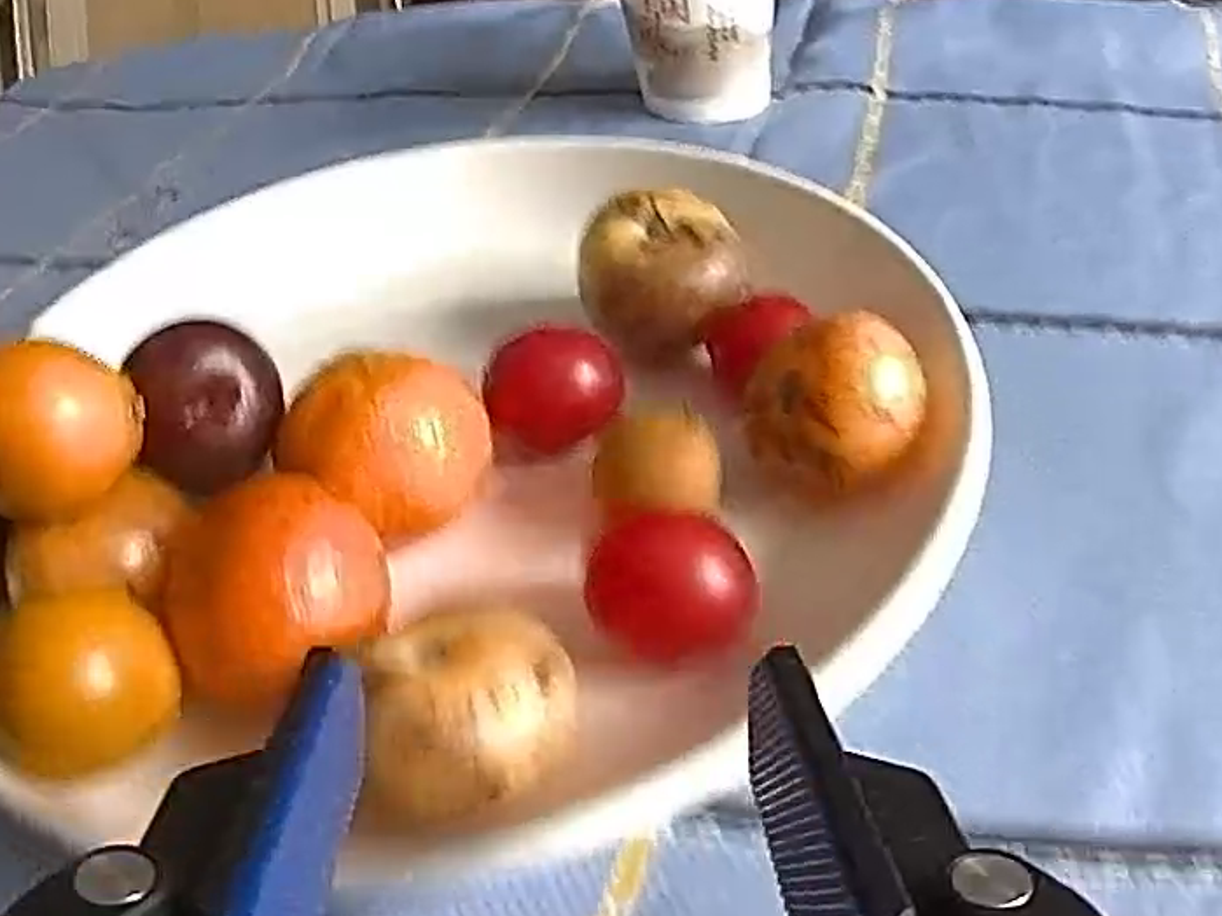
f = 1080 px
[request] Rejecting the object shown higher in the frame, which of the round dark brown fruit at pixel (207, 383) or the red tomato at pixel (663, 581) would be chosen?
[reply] the red tomato
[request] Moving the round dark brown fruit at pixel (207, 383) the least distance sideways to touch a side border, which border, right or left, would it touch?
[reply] left
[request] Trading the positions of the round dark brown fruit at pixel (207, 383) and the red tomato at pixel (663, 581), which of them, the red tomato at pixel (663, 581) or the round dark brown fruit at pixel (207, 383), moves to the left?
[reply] the red tomato
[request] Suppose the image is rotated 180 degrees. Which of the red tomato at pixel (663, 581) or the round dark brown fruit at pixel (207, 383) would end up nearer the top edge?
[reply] the red tomato
